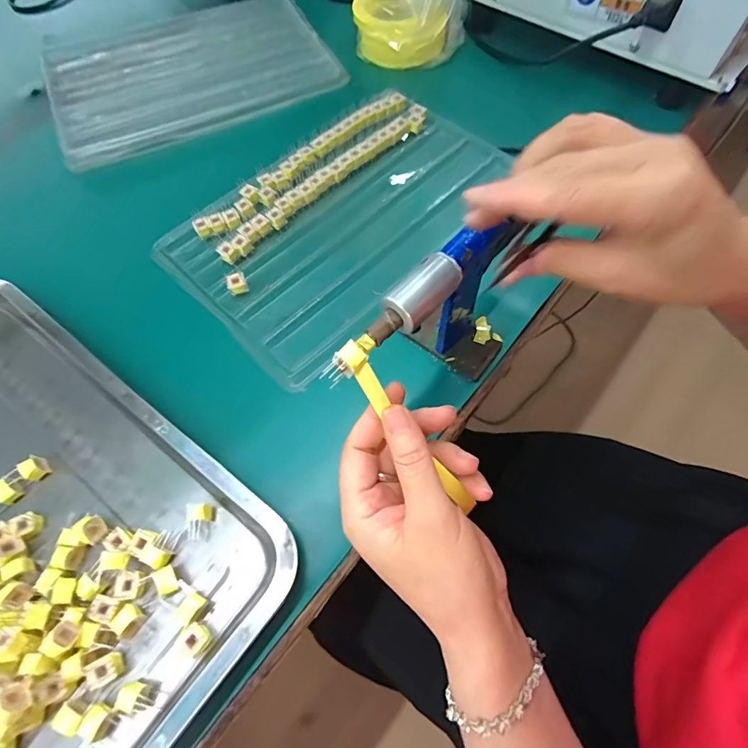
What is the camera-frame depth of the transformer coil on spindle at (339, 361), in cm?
22.3
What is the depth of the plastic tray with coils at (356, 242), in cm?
42.9
